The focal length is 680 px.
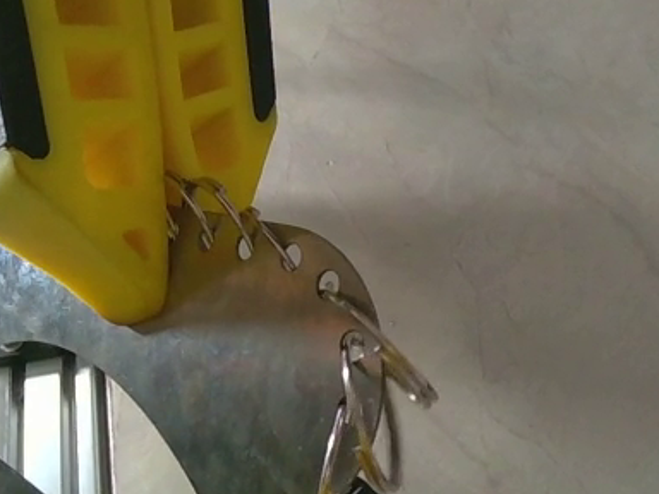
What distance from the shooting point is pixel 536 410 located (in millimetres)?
383

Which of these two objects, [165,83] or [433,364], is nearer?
[165,83]

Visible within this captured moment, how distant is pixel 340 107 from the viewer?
52.8 centimetres

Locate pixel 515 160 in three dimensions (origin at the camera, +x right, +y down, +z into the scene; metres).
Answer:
(0.134, -0.062, 0.497)

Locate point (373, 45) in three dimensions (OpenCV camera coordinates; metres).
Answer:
(0.036, -0.166, 0.572)

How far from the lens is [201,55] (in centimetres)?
11.9

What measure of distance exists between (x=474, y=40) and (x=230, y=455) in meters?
0.521

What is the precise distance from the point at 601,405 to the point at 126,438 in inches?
10.71

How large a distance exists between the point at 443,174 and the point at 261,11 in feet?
1.226

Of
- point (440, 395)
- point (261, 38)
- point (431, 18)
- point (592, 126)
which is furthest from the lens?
point (431, 18)

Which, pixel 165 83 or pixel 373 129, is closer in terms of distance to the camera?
pixel 165 83

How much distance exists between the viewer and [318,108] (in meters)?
0.527

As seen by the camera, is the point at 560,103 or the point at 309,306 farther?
the point at 560,103

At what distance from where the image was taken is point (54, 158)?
0.100 metres

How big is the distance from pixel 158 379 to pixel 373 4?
0.535 meters

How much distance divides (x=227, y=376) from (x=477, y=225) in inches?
14.33

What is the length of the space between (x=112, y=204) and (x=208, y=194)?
19 mm

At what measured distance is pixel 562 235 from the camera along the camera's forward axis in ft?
1.502

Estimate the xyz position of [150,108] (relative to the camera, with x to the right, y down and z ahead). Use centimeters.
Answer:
(-2.9, -2.2, 11.1)

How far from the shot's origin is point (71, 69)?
10.0cm

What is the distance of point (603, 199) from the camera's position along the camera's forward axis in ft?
1.564

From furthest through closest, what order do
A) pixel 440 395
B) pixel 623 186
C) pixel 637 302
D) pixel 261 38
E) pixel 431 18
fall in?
pixel 431 18 → pixel 623 186 → pixel 637 302 → pixel 440 395 → pixel 261 38

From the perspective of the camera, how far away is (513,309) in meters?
0.423
